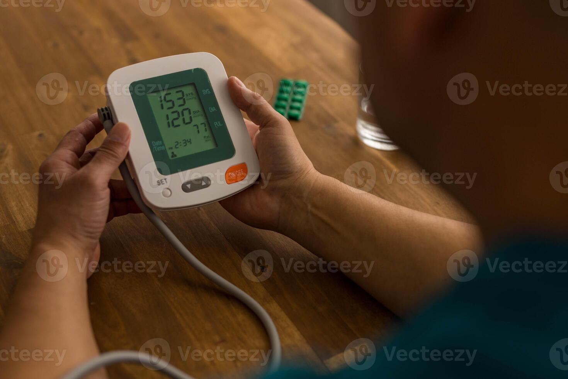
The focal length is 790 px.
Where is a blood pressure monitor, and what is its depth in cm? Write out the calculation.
Position in the image: (183, 131)
Edges: (146, 62), (218, 200)
Span in the image = sqrt((218 - 146)^2 + (200 - 62)^2) = 156 px
Actual span: about 13.6 cm
Depth = focal length * actual span / span in the image = 790 * 13.6 / 156 = 68.9 cm
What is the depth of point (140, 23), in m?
0.967
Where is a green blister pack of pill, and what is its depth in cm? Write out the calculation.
Position in the image: (291, 99)
Edges: (289, 119), (293, 80)
Span in the image = sqrt((293 - 289)^2 + (119 - 80)^2) = 39 px
Actual span: about 4.2 cm
Depth = focal length * actual span / span in the image = 790 * 4.2 / 39 = 85.1 cm
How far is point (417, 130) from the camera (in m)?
0.477
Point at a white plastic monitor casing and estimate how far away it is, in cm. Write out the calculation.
Position in the image: (144, 152)
Edges: (143, 62), (213, 202)
Span in the image = sqrt((213 - 143)^2 + (202 - 62)^2) = 157 px
Actual span: about 13.5 cm
Depth = focal length * actual span / span in the image = 790 * 13.5 / 157 = 67.9 cm
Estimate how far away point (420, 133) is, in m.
0.478
